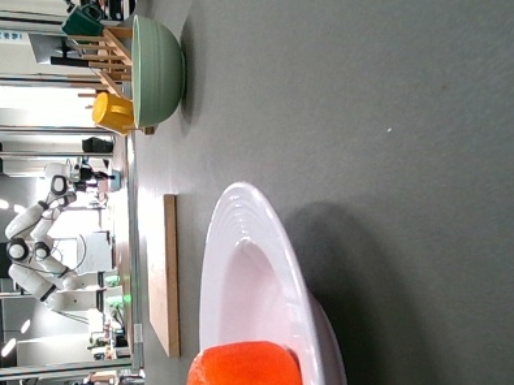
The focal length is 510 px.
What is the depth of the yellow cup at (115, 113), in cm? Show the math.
Actual span ≈ 6.4 cm
Edge pixels: (110, 128), (121, 98)
Span in the image = √((121 − 110)² + (128 − 98)²) = 32 px
Depth = focal length × actual span ÷ span in the image = 510 × 6.4 ÷ 32 = 102.0 cm
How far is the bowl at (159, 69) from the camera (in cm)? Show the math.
Actual span ≈ 11.4 cm
Edge pixels: (158, 22), (158, 122)
Span in the image = 122 − 22 = 100 px
Depth = focal length × actual span ÷ span in the image = 510 × 11.4 ÷ 100 = 58.1 cm
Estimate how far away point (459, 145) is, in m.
0.148
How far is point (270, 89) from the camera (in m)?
0.311
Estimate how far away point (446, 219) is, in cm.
15.4
